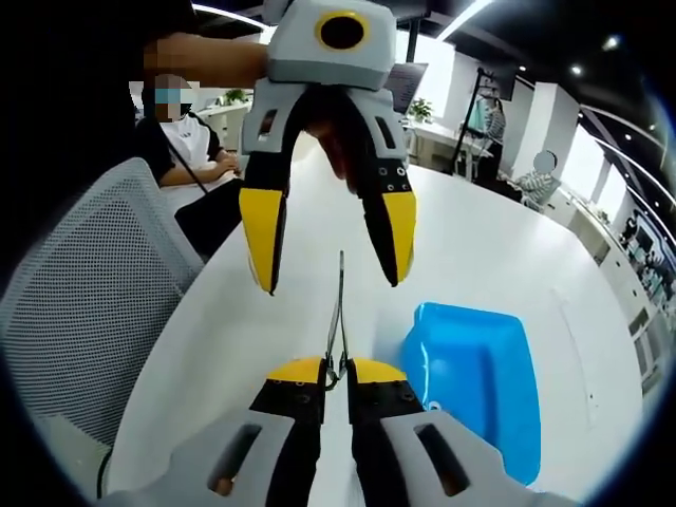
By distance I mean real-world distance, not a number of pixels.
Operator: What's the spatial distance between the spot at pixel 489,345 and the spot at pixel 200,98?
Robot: 4250 mm
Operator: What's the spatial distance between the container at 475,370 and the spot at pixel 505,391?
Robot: 42 mm
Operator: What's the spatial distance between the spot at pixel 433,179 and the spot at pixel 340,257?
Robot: 470 mm
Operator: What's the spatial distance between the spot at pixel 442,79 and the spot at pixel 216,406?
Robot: 4466 mm
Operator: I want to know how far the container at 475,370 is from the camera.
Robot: 174 mm
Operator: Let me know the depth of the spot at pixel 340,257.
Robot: 246 mm
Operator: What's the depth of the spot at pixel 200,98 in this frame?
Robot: 2400 mm
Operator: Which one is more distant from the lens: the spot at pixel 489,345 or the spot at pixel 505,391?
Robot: The spot at pixel 489,345
